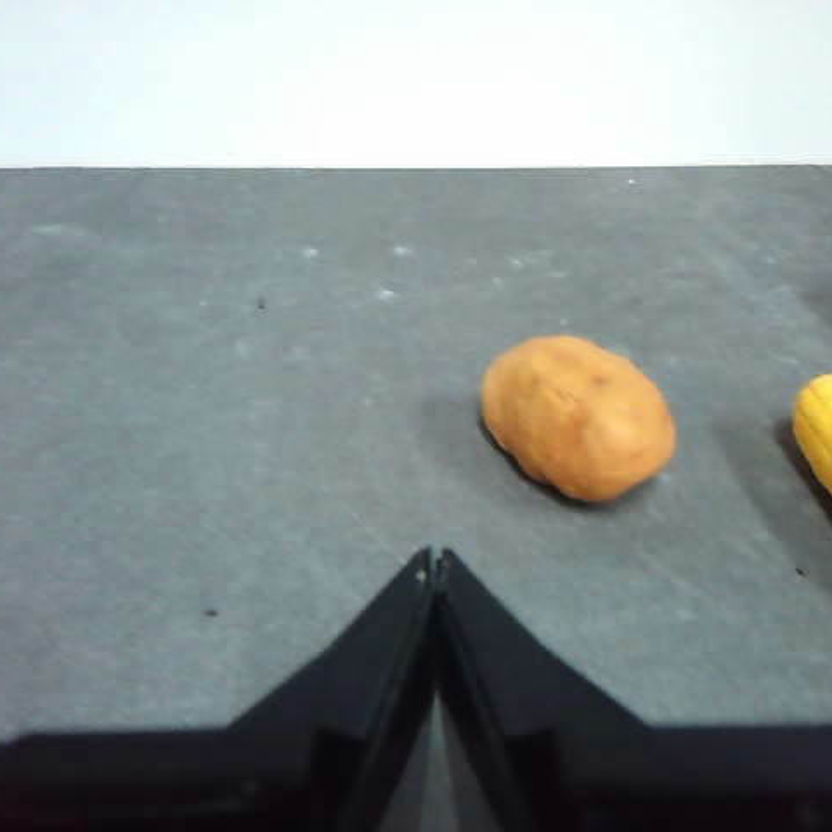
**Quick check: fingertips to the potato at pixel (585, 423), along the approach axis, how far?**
Around 164 mm

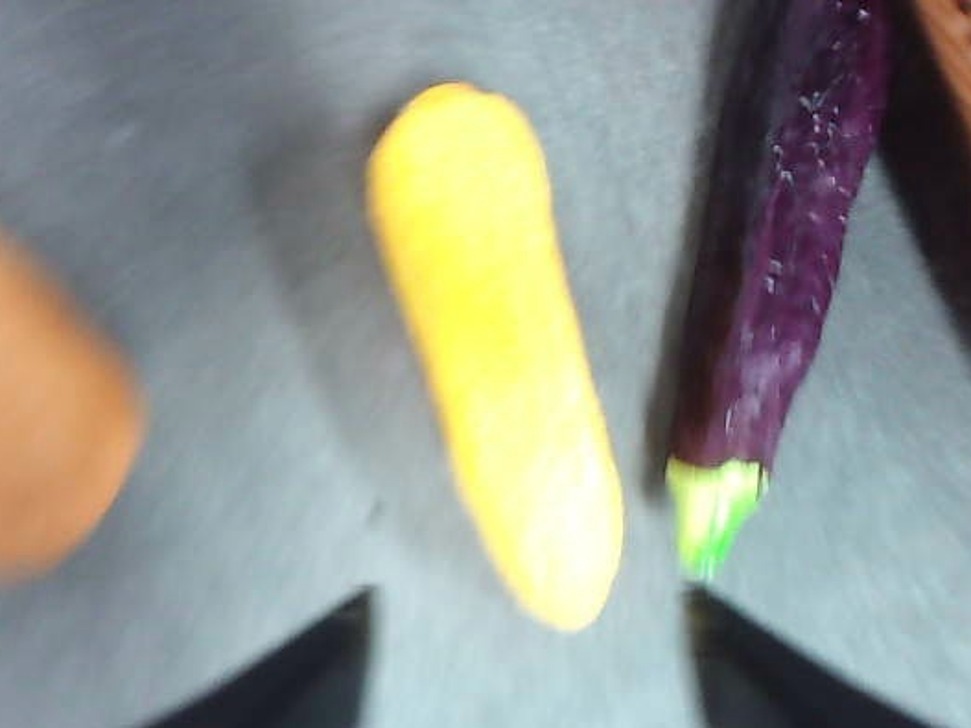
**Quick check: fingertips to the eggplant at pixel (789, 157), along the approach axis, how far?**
Around 133 mm

